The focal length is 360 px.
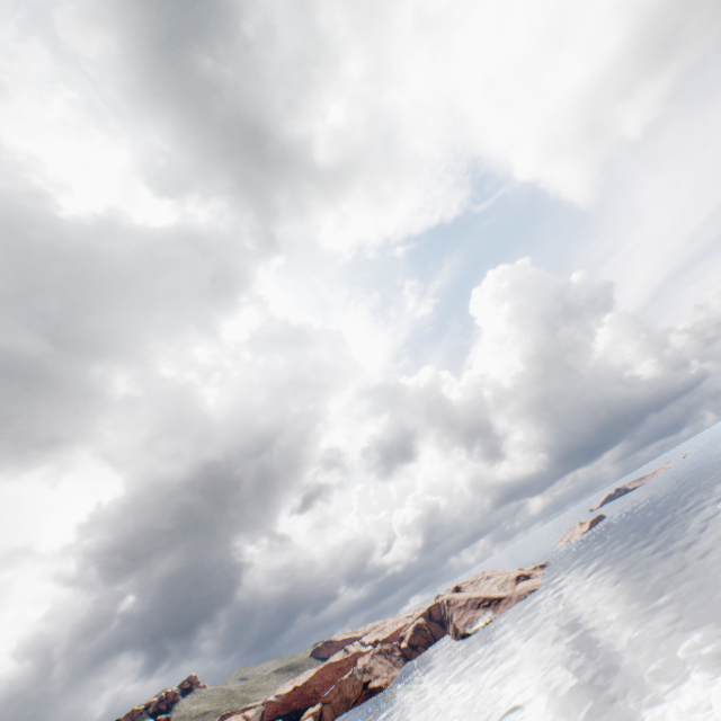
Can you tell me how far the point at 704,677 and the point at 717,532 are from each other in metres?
47.3

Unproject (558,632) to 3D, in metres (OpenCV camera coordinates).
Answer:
(35.24, 48.49, 64.25)

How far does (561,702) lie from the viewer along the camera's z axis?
138 ft

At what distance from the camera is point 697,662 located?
114 feet

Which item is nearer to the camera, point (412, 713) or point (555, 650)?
point (555, 650)

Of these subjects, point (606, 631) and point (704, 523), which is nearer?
point (606, 631)

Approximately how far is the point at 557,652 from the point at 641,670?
21.3m

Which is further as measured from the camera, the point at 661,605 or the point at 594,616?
the point at 594,616

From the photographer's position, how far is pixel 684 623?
140 ft

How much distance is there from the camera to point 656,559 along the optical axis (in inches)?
2785

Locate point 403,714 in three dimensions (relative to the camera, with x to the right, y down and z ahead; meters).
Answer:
(8.57, 70.03, 71.25)

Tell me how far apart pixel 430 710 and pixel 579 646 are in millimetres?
30652

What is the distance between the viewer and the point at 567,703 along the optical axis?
41.3 m

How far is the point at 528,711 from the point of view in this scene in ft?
146

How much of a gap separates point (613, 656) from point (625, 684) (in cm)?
843

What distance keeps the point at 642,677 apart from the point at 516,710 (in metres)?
17.7

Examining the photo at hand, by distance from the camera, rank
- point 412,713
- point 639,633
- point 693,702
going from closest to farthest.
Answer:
point 693,702 → point 639,633 → point 412,713

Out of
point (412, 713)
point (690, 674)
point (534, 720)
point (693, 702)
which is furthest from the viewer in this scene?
point (412, 713)

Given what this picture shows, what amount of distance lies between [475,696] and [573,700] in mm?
24279

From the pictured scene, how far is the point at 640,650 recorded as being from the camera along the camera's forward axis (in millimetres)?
42781

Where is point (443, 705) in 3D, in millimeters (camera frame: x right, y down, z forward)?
(14556, 60701, 63375)

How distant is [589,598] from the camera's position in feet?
235

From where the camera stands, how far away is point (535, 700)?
46.2m
